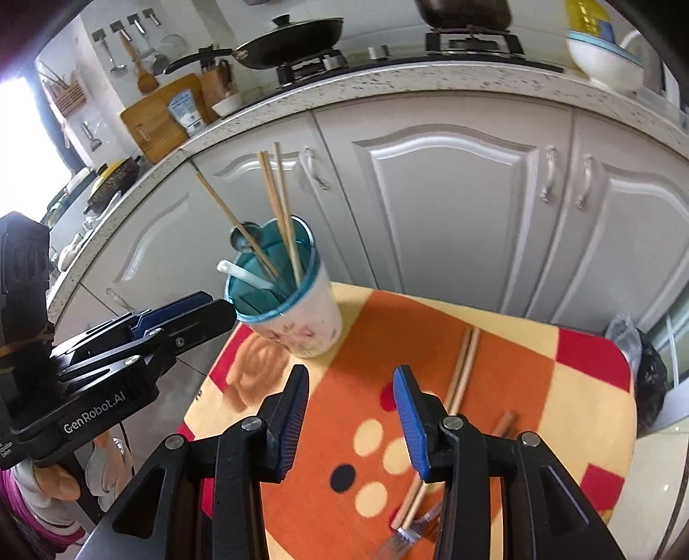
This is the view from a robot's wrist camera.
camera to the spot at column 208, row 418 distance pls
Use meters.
about 0.329 meters
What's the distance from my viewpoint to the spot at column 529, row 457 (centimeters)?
about 5.6 centimeters
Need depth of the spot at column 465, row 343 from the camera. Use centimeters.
about 28.2 centimeters
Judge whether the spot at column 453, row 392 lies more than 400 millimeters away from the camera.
no
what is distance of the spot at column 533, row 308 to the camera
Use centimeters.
about 56.9 centimeters
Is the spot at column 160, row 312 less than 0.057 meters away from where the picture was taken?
no
